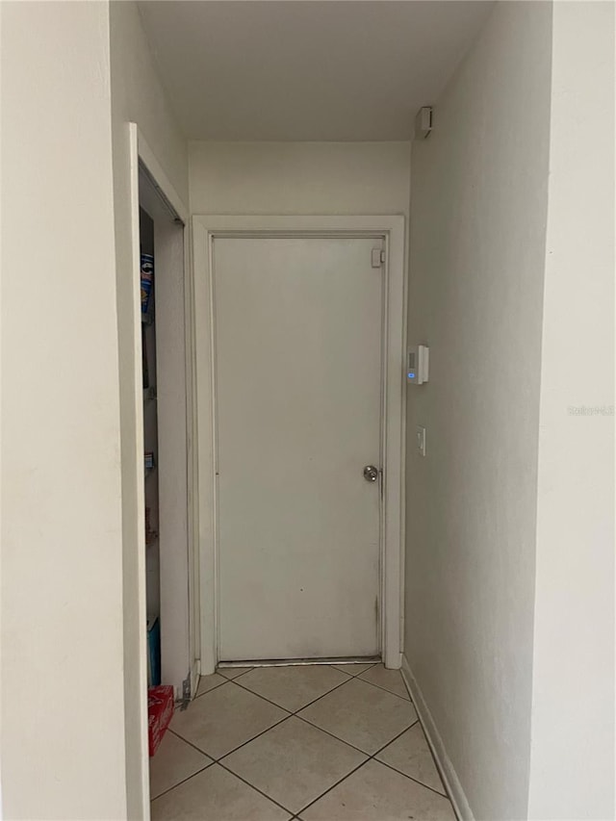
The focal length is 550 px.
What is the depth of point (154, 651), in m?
2.320
